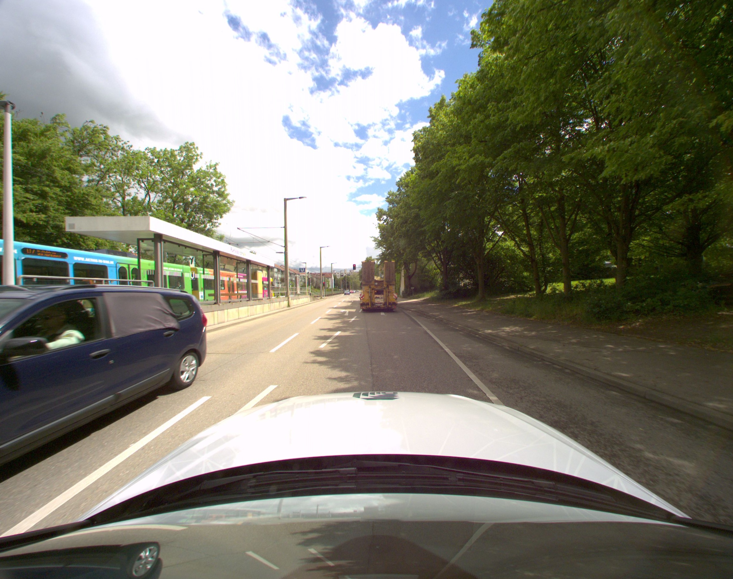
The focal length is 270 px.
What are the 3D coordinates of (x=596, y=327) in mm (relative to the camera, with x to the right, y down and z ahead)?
(6641, 1162, 8114)

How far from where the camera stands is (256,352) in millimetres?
6882

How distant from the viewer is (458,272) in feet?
88.4

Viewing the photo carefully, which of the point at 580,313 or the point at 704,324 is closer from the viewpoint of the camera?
the point at 704,324

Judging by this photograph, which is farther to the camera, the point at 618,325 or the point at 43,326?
the point at 618,325

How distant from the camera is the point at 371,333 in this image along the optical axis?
9.74 meters

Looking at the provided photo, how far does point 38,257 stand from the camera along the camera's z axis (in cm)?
1006

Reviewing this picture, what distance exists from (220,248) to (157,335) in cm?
949

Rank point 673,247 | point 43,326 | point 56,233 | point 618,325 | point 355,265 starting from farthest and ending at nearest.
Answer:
1. point 355,265
2. point 673,247
3. point 56,233
4. point 618,325
5. point 43,326

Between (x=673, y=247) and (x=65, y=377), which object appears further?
(x=673, y=247)

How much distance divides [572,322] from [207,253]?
14.2 metres

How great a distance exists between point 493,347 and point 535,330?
93.3 inches

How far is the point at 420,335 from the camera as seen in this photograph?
9.14 meters

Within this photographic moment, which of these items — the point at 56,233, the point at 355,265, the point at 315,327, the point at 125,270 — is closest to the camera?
the point at 315,327

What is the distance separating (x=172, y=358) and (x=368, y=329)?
7.31 metres

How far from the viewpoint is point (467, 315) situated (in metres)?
13.6

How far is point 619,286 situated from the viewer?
8980 mm

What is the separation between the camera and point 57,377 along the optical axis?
99.3 inches

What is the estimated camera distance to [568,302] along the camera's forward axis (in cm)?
1085

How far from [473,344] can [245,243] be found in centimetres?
2197

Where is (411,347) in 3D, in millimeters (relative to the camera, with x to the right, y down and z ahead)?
(1065, 1569, 7311)

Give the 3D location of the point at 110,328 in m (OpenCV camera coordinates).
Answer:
(-3.28, 0.50, 3.44)

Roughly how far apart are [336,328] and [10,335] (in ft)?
27.8
